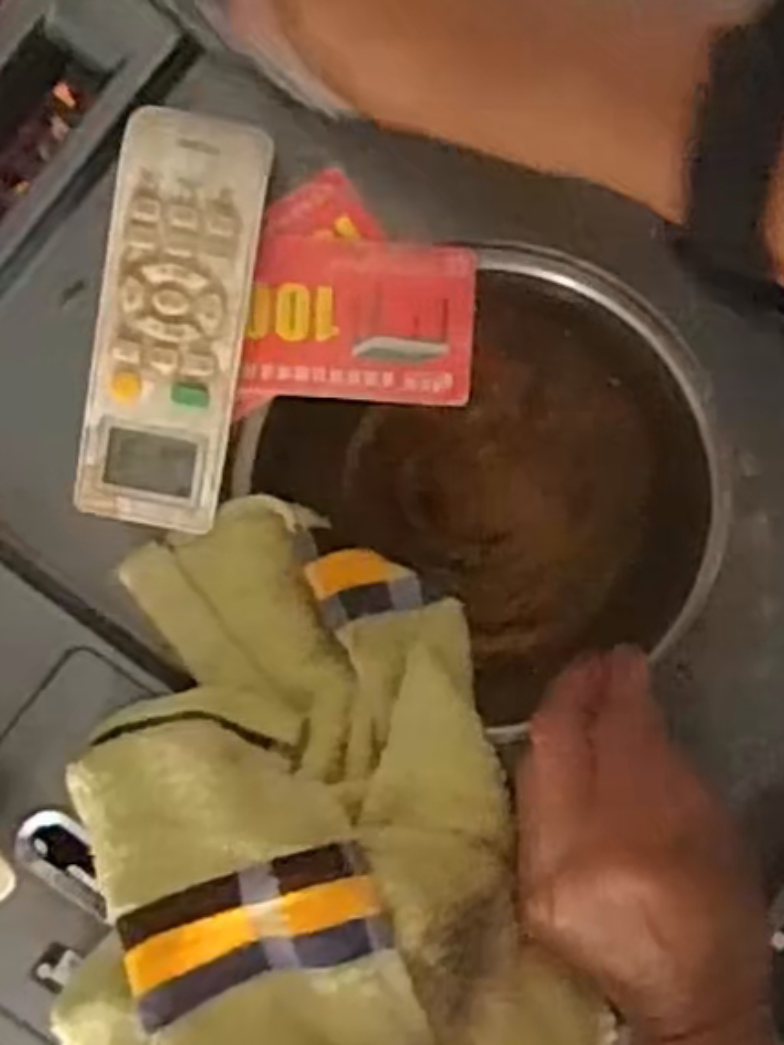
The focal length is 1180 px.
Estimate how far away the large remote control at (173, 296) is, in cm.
39.5
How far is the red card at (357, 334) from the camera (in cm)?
41.2
